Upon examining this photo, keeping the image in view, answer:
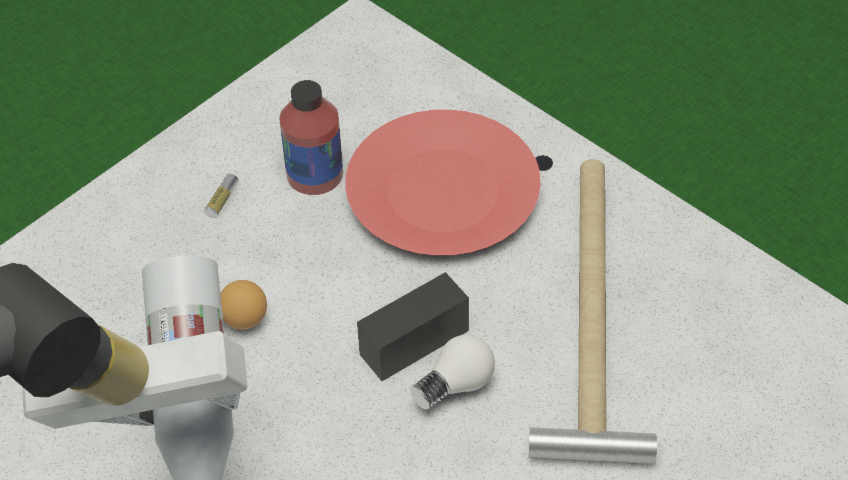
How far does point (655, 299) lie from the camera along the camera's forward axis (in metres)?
1.481

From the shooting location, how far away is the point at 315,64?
5.550ft

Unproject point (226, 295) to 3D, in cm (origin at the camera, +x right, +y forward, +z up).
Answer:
(-18.2, 143.9, -5.1)

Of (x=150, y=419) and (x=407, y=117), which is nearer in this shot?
(x=150, y=419)

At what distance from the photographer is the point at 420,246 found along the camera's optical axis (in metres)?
1.506

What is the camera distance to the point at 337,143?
1539 millimetres

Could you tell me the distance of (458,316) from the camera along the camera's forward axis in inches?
56.37

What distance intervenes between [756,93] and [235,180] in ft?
4.079

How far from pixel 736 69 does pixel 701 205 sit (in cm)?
31.1

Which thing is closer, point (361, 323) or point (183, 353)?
point (183, 353)

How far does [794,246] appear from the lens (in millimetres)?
2352

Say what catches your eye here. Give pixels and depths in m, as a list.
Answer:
- plate (442, 182): 1.574 m
- bottle (311, 140): 1.510 m

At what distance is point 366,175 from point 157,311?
0.410 metres

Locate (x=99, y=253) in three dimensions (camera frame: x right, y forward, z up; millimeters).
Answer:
(-317, 1528, -13)

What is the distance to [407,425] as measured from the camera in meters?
1.396

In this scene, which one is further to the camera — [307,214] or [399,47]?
[399,47]

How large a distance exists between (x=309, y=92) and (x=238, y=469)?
36.9 centimetres

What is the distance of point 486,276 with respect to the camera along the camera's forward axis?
4.927ft
